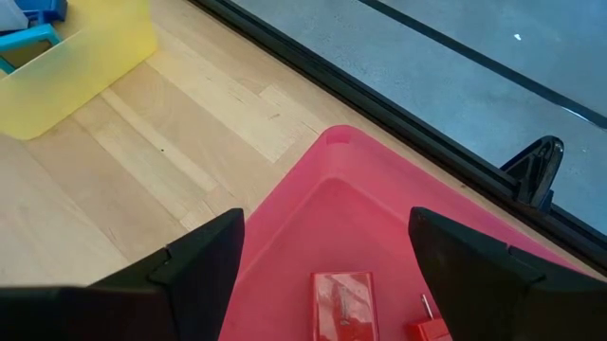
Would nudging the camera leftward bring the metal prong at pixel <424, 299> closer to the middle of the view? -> no
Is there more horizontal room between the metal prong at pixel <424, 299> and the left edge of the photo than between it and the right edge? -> yes
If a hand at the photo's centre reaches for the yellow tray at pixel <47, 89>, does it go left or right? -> left
